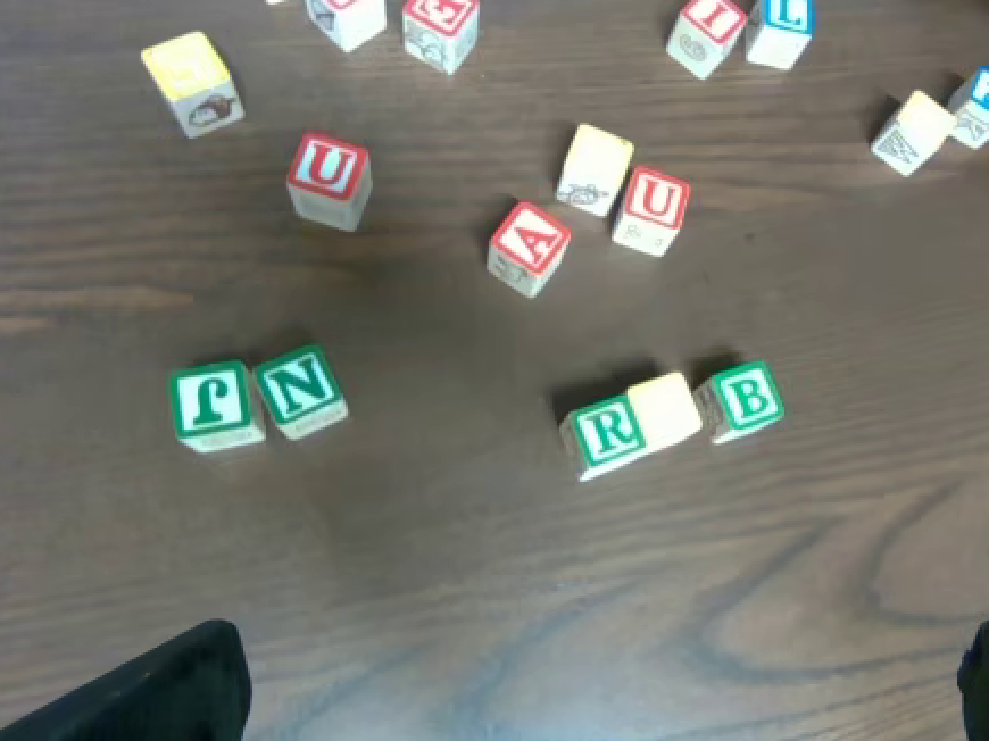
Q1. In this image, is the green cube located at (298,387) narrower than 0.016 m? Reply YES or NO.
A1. NO

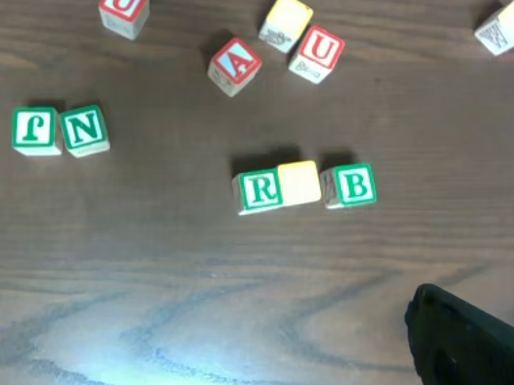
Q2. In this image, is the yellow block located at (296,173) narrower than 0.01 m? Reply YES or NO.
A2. NO

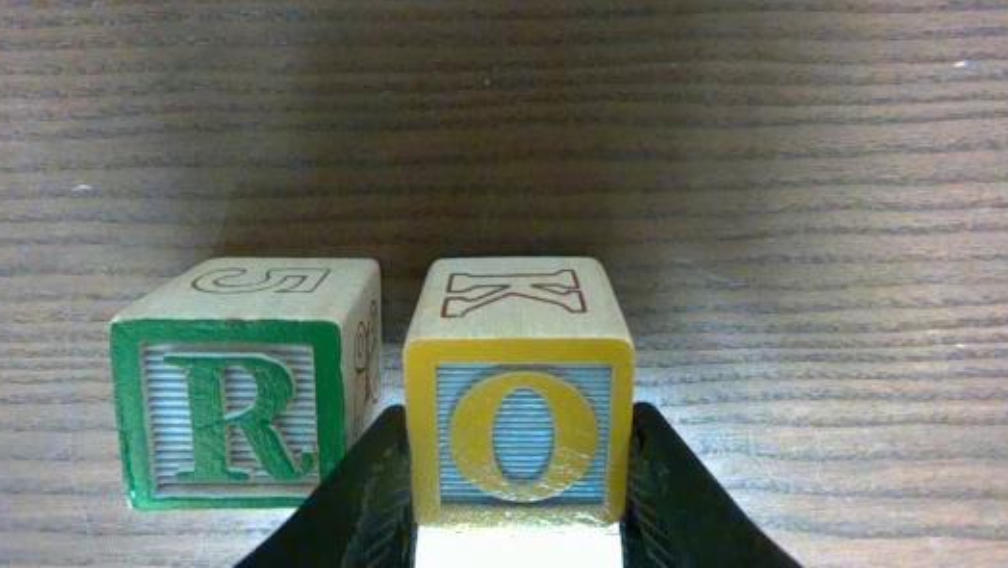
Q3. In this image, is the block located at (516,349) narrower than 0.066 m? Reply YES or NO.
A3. YES

